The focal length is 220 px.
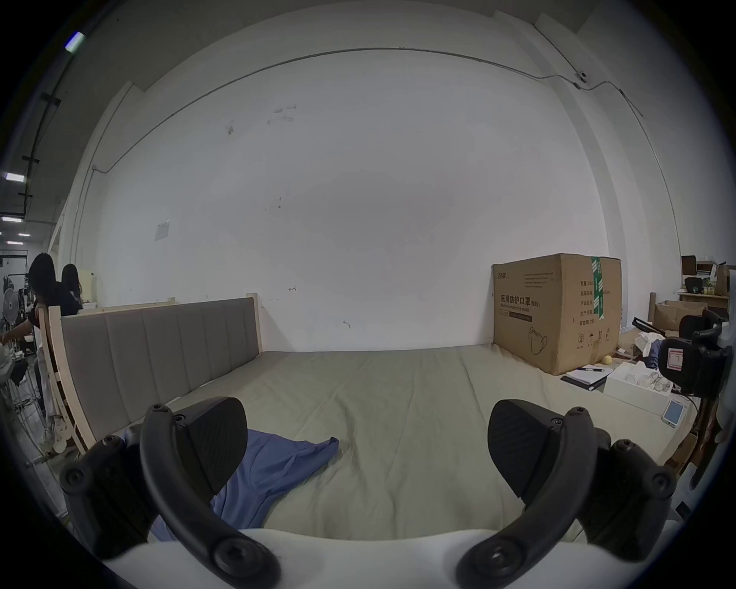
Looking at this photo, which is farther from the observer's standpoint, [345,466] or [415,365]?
[415,365]

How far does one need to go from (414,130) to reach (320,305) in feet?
4.46

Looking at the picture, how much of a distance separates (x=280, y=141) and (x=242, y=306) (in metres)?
1.22

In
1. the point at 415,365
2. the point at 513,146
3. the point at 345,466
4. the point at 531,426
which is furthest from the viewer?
the point at 513,146

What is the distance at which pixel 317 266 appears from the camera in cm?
128.9

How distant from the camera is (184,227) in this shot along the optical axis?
1316 millimetres

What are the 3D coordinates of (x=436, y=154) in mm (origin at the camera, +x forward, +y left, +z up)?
(1226, -457, 948)

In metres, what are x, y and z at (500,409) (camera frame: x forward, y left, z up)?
(0.075, -0.058, -0.050)

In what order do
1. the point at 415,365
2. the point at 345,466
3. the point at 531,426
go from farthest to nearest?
the point at 415,365 > the point at 345,466 > the point at 531,426

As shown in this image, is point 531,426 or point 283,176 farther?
point 283,176

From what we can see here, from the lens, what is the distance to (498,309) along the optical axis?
1.19 metres

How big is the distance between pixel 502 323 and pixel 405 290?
2.065ft

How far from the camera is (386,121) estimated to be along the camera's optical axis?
1.23 meters

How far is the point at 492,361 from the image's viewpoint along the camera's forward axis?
36.15 inches

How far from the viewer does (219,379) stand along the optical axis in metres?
0.80

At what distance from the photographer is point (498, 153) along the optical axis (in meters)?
1.20

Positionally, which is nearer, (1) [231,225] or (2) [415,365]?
(2) [415,365]

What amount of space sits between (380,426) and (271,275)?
1.12 meters

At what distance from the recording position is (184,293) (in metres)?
1.33

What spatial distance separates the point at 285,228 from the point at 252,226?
0.836 feet

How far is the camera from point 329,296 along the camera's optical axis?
1.29 metres

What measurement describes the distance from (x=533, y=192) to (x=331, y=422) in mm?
1861

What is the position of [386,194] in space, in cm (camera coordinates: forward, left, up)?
(125.4, -11.2, 62.4)
